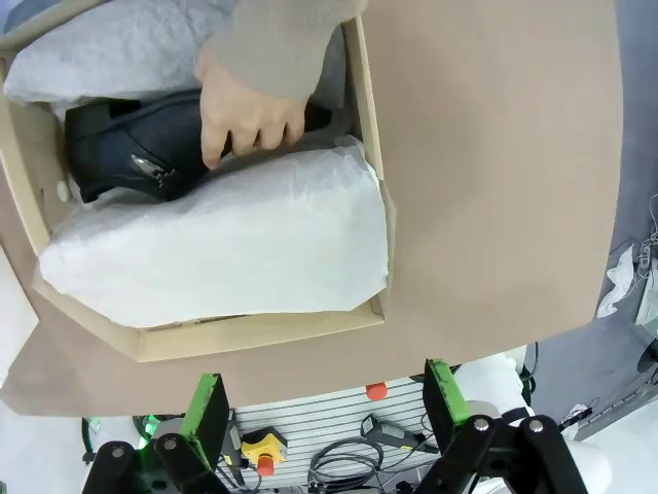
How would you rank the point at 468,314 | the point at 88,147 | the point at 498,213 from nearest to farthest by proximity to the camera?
the point at 88,147
the point at 498,213
the point at 468,314

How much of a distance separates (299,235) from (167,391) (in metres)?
0.393

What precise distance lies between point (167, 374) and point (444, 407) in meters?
0.513

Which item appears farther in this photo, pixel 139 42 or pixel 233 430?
pixel 233 430

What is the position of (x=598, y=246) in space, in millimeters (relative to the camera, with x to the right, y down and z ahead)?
(433, -15, 482)

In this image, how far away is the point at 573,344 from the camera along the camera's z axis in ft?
5.923

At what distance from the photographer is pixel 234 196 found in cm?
28.7

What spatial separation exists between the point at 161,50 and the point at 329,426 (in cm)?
79.2

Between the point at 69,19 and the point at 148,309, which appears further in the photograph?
the point at 148,309

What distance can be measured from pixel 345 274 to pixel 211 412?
0.257 meters

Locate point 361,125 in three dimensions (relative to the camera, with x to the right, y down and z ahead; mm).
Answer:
(29, -108, 295)

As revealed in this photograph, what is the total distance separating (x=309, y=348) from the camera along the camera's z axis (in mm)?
511

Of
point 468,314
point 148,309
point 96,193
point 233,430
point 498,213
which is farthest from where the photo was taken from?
point 233,430

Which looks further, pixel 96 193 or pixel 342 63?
pixel 96 193

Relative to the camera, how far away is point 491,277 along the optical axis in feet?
1.593

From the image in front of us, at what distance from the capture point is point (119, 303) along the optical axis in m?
0.366

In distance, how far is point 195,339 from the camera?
18.13 inches

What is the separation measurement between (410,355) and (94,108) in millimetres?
517

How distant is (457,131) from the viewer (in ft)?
1.278

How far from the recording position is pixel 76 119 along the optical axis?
0.294 m

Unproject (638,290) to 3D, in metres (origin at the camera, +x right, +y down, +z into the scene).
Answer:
(1.907, 0.212, 1.694)

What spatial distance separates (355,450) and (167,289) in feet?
2.322

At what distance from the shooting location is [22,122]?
26.3 cm
